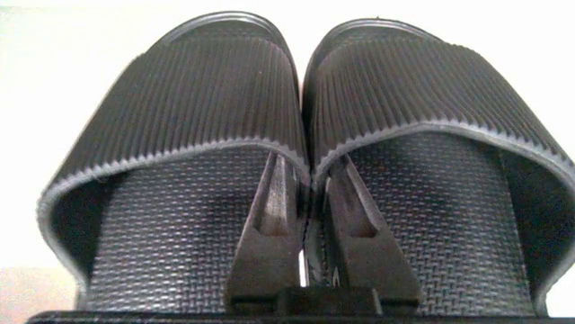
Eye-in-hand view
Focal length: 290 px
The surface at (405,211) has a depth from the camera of 136 mm.
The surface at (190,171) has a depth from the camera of 145 mm.
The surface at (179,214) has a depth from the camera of 135 mm.
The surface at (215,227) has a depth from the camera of 132 mm.
